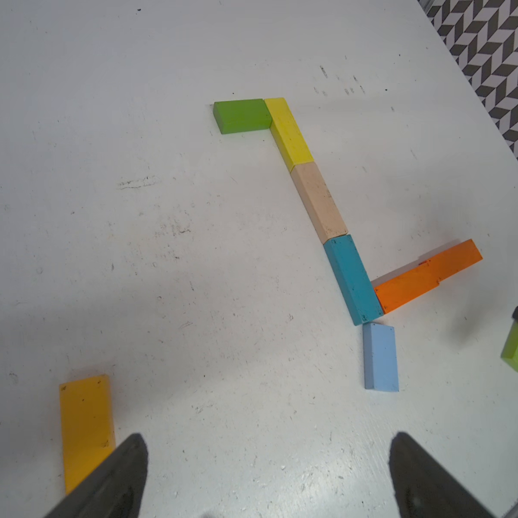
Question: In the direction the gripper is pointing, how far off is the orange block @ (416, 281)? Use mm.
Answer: 231 millimetres

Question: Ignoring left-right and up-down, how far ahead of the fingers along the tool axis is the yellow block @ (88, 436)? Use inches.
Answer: 2.7 inches

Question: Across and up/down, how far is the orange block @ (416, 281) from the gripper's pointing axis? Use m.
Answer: 0.185 metres right, 0.067 metres down

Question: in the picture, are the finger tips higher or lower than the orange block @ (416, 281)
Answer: lower

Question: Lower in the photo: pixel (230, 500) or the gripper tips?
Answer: pixel (230, 500)

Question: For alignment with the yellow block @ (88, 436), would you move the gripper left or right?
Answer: left

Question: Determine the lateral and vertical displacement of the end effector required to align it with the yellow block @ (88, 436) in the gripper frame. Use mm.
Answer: 114 millimetres left, 94 millimetres down

